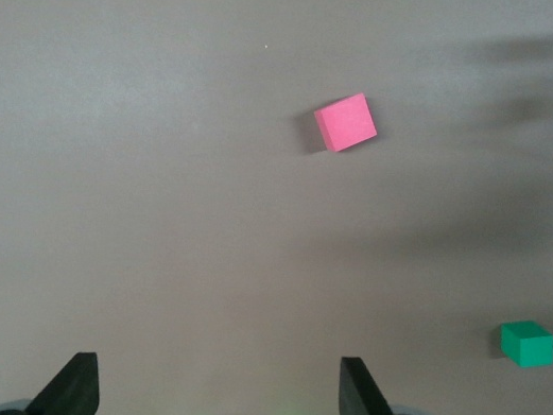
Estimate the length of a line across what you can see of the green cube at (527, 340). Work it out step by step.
Real size ≈ 7.0 cm
Opposite edges: (527, 322), (527, 366)
Size in pixels = 366 − 322 = 44 px
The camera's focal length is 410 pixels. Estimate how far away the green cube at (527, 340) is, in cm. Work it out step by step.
Distance from the camera = focal length × real size ÷ size in pixels = 410 × 7.0 ÷ 44 = 65.2 cm
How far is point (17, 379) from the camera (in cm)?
71.4
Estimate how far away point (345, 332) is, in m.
0.68
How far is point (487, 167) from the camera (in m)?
0.61
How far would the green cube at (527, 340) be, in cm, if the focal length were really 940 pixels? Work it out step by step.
Distance from the camera = focal length × real size ÷ size in pixels = 940 × 7.0 ÷ 44 = 149.5 cm
